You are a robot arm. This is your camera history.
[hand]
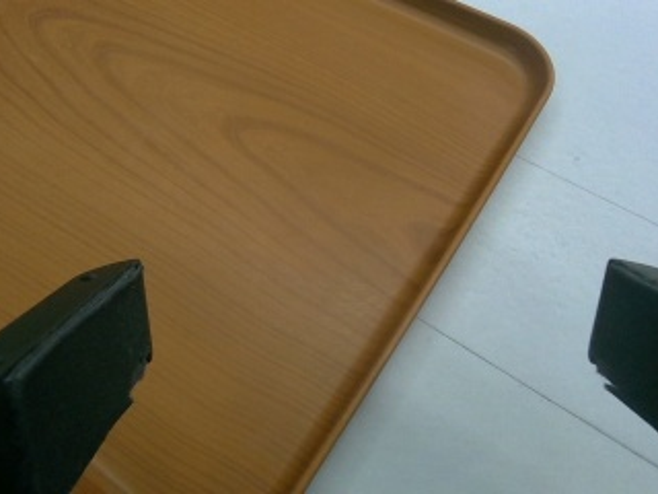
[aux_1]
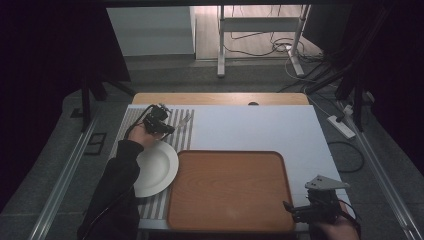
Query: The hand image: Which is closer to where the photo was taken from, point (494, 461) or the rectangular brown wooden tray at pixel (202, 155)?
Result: point (494, 461)
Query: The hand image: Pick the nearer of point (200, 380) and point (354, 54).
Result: point (200, 380)
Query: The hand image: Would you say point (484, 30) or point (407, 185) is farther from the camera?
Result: point (484, 30)
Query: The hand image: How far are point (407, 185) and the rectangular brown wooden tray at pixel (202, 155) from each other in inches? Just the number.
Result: 3.8
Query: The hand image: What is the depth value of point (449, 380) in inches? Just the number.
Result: 6.7
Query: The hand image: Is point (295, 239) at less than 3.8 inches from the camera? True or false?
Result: false
